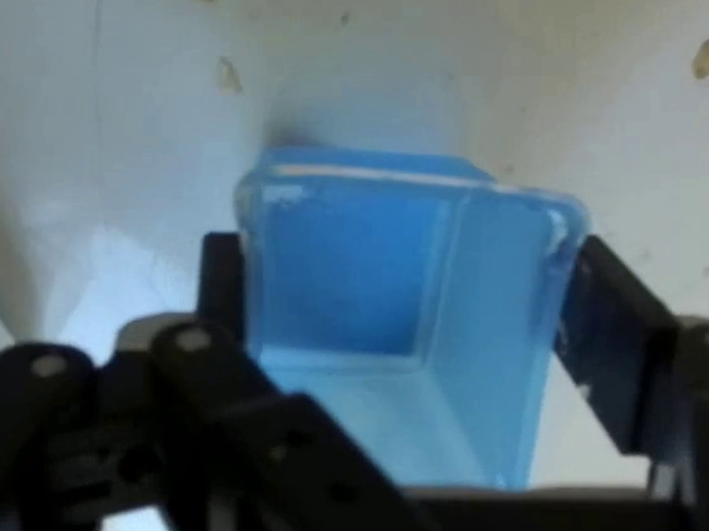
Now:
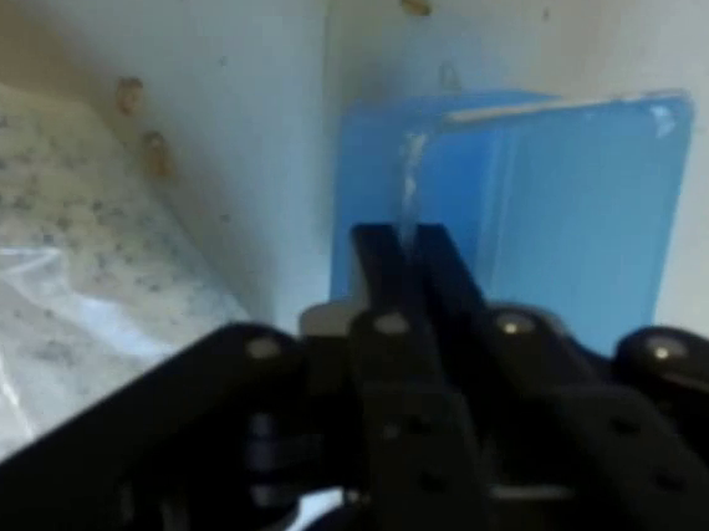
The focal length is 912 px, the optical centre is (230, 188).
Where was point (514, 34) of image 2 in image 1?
[309, 35]
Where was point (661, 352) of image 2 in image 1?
on the gripper
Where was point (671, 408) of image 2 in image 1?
on the gripper
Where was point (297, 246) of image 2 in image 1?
[60, 233]
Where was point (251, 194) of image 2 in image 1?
[10, 169]
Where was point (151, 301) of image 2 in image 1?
out of view
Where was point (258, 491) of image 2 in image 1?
on the gripper
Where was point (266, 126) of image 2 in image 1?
[29, 96]
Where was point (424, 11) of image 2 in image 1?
out of view
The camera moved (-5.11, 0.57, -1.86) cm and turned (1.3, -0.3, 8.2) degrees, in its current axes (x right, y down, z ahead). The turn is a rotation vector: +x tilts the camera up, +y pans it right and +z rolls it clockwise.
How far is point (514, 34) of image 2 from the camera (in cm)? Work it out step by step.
Same point in image 1: (309, 35)
Lens distortion: small
With the camera's turn undone = (309, 35) rotated by (-1.3, 0.3, -8.2) degrees = (292, 46)
Shift in x = 292 - 514 = -222 px
Pixels from centre = 292 - 230 = 62 px
Depth = (focal length * move right - pixels from centre * move ahead) / shift = (912 * (-5.11) - 62 * (-1.86)) / (-222) = (-4660.32 - (-115.32)) / (-222) = -4545 / (-222) = 20.5 cm
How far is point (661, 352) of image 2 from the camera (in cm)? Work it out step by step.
Same point in image 1: it moves with the camera, so can't triangulate
Depth ≈ 11.8 cm
